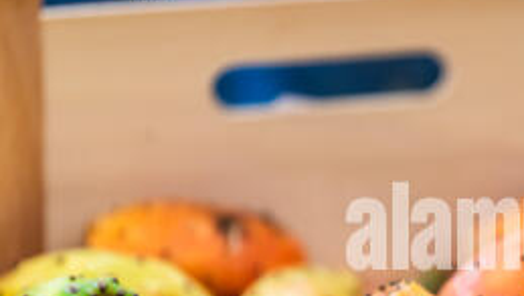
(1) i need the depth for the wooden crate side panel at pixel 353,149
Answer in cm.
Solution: Its depth is about 79.7 cm.
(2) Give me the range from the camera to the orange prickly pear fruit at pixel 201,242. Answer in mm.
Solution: Roughly 740 mm from the viewpoint.
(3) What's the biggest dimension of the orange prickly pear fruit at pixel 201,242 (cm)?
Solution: Best guess, 8.2 cm.
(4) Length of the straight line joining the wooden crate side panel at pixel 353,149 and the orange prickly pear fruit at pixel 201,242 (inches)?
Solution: Around 3.5 in, point to point.
